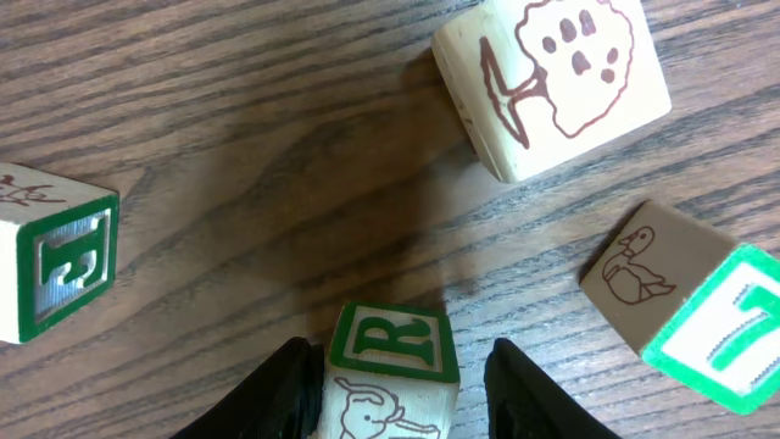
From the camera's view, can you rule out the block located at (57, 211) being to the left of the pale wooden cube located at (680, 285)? No
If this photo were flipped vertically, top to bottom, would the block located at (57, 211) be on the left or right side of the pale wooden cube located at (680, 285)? Left
